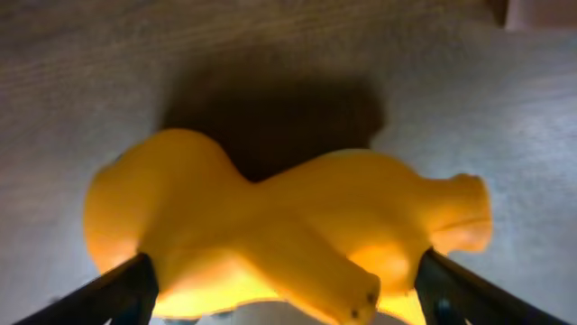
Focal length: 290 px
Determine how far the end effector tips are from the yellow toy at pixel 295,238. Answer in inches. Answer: Around 0.7 in, I'd say.
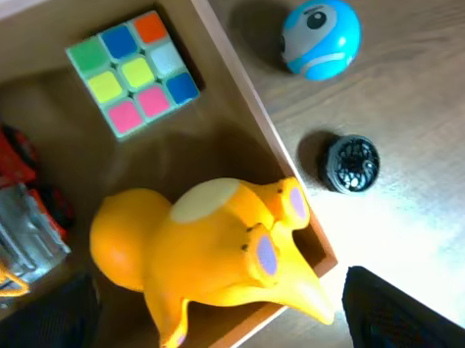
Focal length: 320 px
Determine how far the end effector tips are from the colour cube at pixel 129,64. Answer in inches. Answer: Around 5.5 in, I'd say.
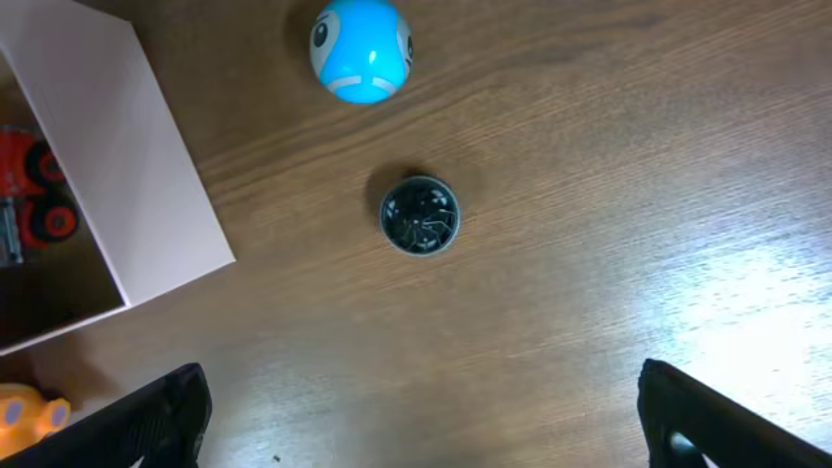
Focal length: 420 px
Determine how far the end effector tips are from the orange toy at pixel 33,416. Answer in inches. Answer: Around 17.4 in, I'd say.
